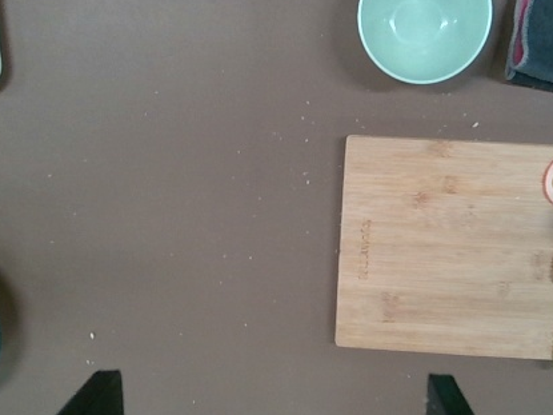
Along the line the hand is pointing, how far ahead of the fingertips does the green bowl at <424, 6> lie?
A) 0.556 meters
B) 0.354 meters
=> B
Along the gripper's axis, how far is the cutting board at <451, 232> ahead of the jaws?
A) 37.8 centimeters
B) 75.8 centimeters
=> A
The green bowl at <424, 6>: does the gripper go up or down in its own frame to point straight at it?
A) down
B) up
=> B
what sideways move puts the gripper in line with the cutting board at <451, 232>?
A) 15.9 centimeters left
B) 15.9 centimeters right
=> B
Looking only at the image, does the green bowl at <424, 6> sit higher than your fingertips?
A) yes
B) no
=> A
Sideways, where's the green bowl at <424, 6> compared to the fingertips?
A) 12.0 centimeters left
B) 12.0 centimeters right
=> B
